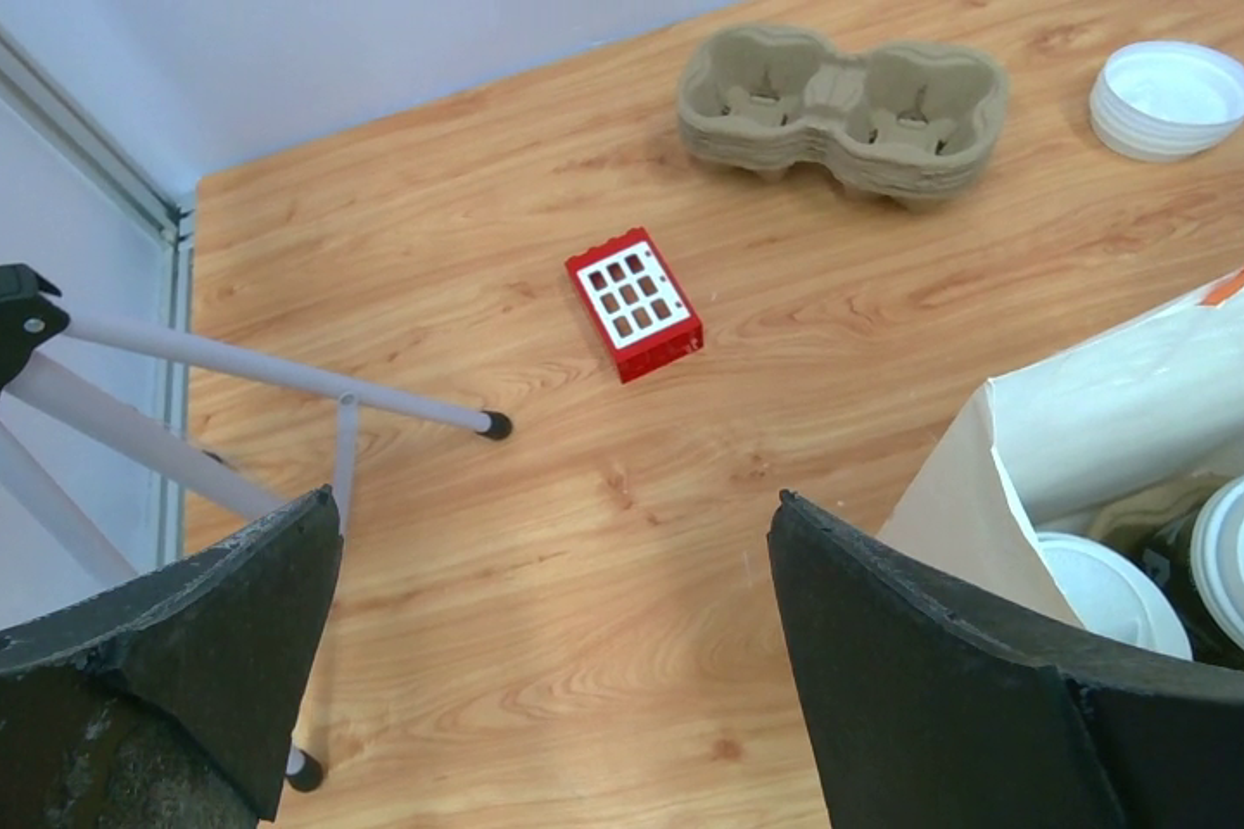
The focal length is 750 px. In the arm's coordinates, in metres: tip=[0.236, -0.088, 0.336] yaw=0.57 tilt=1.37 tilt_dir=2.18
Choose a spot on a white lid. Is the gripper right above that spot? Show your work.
White lid: pixel (1236, 531)
Going straight down, the gripper lands at: (679, 703)
Gap right in the image ≈ 0.237 m
Gap up in the image ≈ 0.045 m
Image right, in the arm's axes = (cos(yaw), sin(yaw)) = (cos(0.57), sin(0.57)) = (0.842, 0.540)
Image up, in the arm's axes = (-sin(yaw), cos(yaw)) = (-0.540, 0.842)
Move = gap right · image right + gap up · image up = 0.237 · (0.842, 0.540) + 0.045 · (-0.540, 0.842) = (0.175, 0.166) m
Goal = tip + move = (0.236, -0.088) + (0.175, 0.166) = (0.411, 0.078) m
Length of the move = √(0.175² + 0.166²) = 0.241 m
Lined up (within 0.02 m)? 0.241 ≥ 0.02, so no
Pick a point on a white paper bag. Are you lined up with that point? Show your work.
White paper bag: pixel (1149, 405)
Going straight down, the gripper lands at: (679, 703)
Gap right in the image ≈ 0.186 m
Gap up in the image ≈ 0.074 m
Image right, in the arm's axes = (cos(yaw), sin(yaw)) = (cos(0.57), sin(0.57)) = (0.842, 0.540)
Image up, in the arm's axes = (-sin(yaw), cos(yaw)) = (-0.540, 0.842)
Move = gap right · image right + gap up · image up = 0.186 · (0.842, 0.540) + 0.074 · (-0.540, 0.842) = (0.117, 0.163) m
Goal = tip + move = (0.236, -0.088) + (0.117, 0.163) = (0.353, 0.075) m
Length of the move = √(0.117² + 0.163²) = 0.201 m
Lined up (within 0.02 m)? 0.201 ≥ 0.02, so no
